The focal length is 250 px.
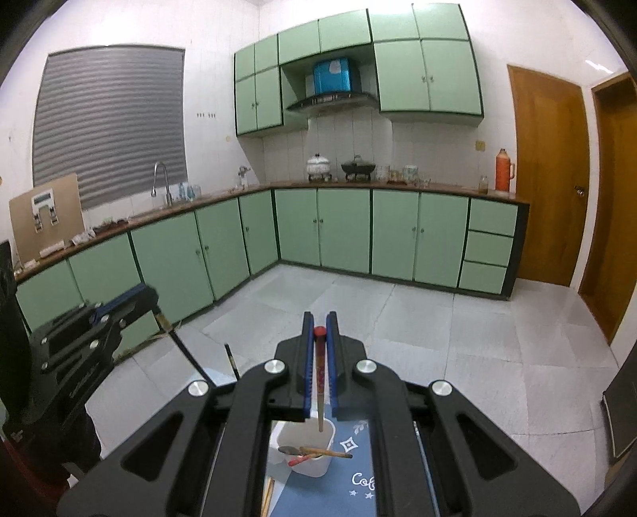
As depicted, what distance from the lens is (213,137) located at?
2.044m

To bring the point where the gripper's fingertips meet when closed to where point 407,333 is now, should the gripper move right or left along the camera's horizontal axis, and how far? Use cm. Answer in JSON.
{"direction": "right", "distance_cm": 52.0}

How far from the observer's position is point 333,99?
1656mm

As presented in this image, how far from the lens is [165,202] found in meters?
1.743

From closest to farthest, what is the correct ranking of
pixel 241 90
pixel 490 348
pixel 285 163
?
1. pixel 490 348
2. pixel 241 90
3. pixel 285 163

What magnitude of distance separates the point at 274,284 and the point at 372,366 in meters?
2.013

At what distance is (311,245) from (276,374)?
2.127m

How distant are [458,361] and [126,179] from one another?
2.567m

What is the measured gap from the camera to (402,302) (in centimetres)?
166.1

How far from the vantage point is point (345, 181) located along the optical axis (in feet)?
6.667

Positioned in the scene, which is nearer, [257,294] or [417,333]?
[417,333]

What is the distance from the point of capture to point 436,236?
5.294 ft

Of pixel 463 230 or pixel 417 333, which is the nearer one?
pixel 417 333

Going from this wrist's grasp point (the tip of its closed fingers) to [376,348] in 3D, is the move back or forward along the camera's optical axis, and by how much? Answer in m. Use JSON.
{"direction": "forward", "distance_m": 1.125}

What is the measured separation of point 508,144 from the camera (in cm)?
144.6

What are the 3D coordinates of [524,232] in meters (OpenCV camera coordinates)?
(1.419, -0.193, 1.239)

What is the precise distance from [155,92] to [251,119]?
1041 mm

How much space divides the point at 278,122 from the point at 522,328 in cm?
260.1

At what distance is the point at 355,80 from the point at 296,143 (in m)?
0.963

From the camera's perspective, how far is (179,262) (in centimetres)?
142.9

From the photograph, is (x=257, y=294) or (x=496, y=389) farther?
(x=257, y=294)

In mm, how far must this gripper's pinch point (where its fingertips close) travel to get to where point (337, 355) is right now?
41

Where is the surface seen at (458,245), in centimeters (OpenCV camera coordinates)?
(99.7, -10.6, 154.4)

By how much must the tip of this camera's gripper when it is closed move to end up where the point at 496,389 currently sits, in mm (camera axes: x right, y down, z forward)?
(860, 595, 700)

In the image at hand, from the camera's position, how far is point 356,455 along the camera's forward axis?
0.321 meters

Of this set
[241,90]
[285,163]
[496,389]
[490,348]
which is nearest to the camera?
[496,389]

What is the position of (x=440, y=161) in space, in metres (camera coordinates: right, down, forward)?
(1.063, -0.871, 1.840)
